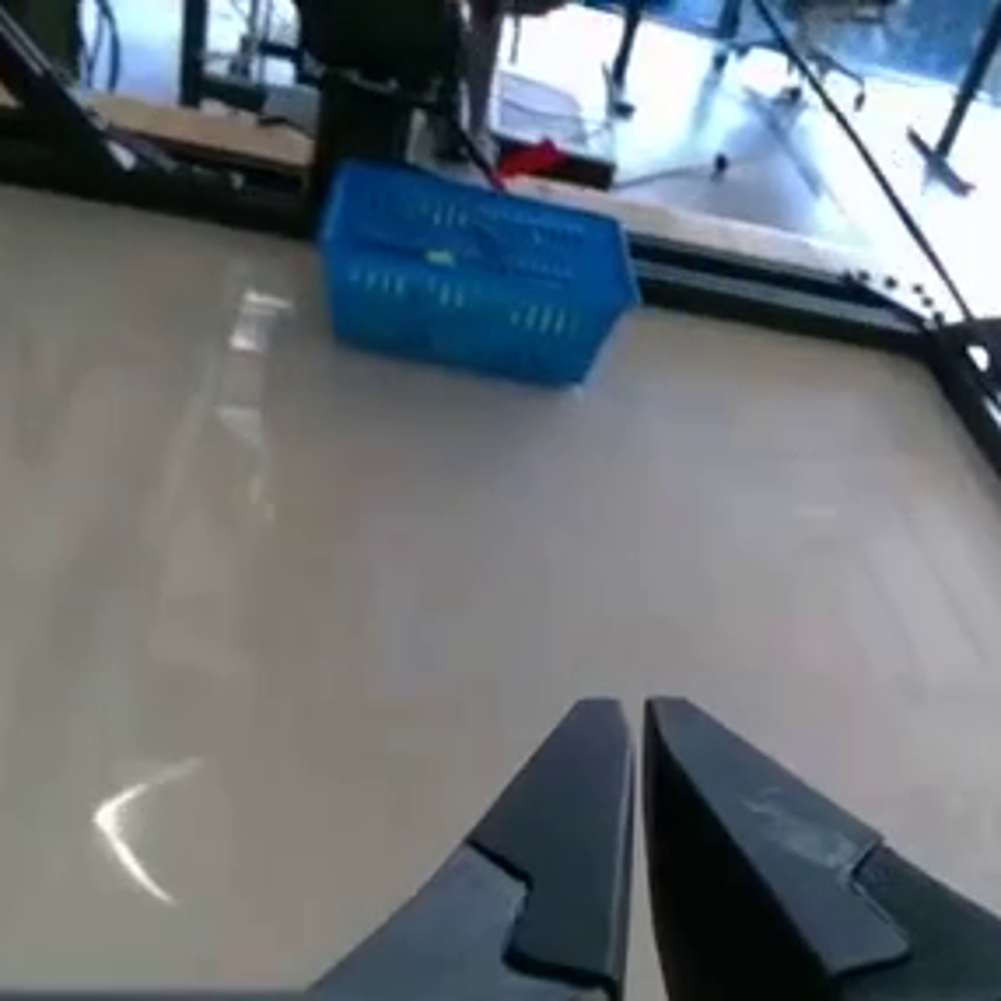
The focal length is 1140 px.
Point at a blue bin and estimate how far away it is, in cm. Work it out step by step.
Location: (474, 274)
Opposite edges: (322, 245), (627, 308)
Apparent size = √((627 − 322)² + (308 − 245)²) = 311 px
Actual size ≈ 14.4 cm
Distance = focal length × actual size / apparent size = 1140 × 14.4 / 311 = 52.8 cm
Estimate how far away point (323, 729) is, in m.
0.36
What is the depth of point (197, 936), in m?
0.29
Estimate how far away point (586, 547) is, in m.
0.47
